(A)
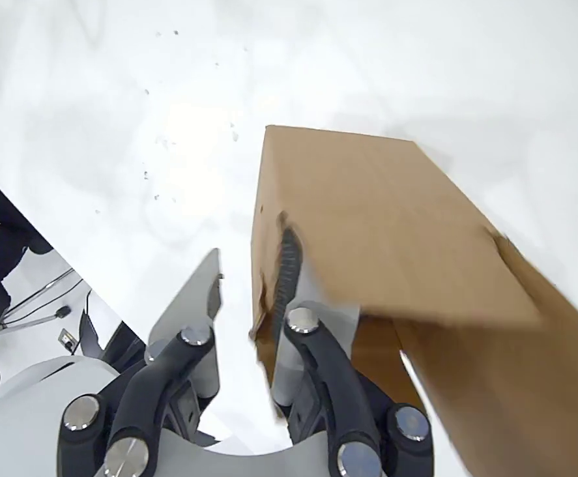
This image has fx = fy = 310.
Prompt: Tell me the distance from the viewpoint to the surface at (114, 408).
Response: 7.0 cm

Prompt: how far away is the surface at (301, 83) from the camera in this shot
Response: 20.3 cm

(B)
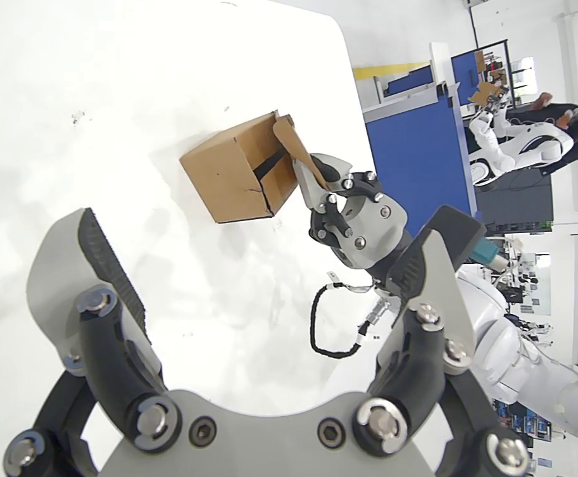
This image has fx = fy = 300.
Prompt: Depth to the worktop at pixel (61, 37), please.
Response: 21.3 cm

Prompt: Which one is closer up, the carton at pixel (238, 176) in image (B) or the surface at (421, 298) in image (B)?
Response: the surface at (421, 298) in image (B)

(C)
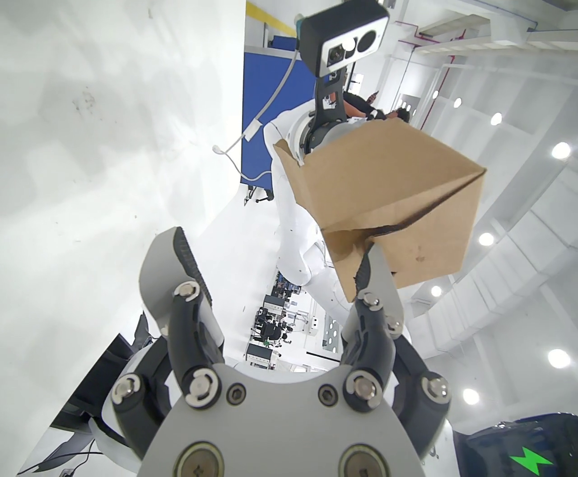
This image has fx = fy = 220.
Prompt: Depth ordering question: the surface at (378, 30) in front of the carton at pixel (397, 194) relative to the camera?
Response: no

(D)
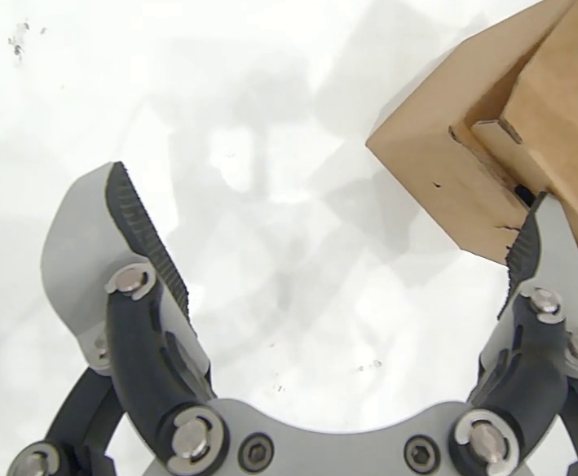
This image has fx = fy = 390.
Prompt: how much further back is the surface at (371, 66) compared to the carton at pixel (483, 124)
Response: 7.5 cm

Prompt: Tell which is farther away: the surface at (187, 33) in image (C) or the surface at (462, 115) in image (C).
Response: the surface at (462, 115) in image (C)

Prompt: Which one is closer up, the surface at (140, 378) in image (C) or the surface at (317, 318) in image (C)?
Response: the surface at (140, 378) in image (C)

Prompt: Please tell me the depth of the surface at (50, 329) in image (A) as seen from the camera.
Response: 129.9 cm

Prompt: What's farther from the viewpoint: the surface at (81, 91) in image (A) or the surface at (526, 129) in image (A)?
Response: the surface at (81, 91) in image (A)

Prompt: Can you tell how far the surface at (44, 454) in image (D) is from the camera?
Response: 8.0 cm

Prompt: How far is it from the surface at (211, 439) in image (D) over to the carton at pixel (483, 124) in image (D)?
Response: 10.1 cm

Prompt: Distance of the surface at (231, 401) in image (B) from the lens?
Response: 34.6 cm

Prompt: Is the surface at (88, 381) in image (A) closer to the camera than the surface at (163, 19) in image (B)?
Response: no

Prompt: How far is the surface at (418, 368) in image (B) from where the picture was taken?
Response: 7.6 cm

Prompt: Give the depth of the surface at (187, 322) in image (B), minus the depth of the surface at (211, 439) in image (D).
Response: 23.8 cm

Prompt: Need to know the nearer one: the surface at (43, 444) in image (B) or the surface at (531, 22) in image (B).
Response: the surface at (43, 444) in image (B)

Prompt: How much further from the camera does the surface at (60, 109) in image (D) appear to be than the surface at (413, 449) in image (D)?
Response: 10.6 cm

